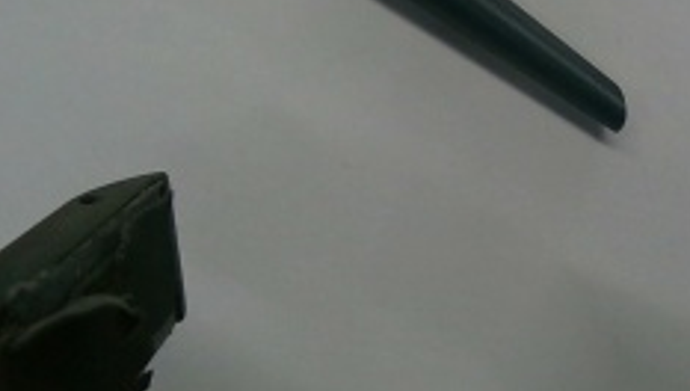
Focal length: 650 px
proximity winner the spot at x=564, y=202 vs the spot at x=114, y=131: the spot at x=564, y=202
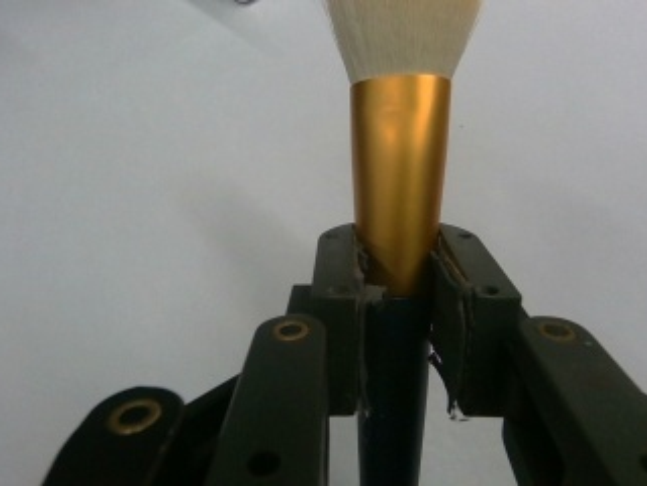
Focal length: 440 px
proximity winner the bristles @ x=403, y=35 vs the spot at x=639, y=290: the bristles @ x=403, y=35
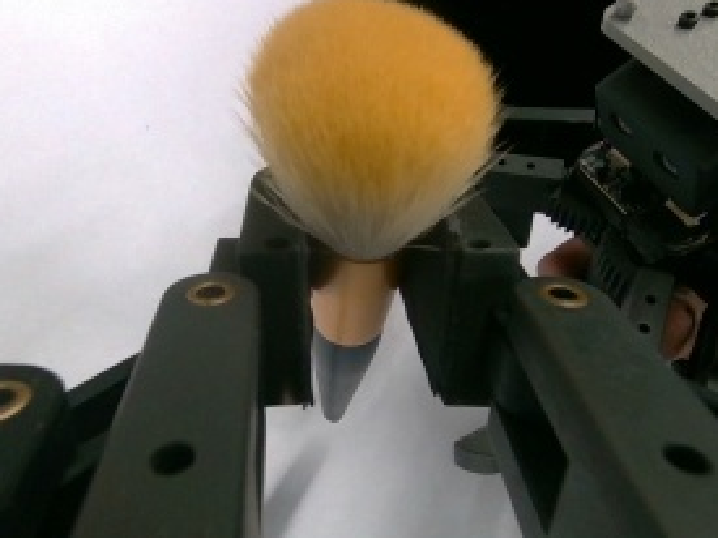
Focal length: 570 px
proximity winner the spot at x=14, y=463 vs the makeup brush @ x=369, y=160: the spot at x=14, y=463
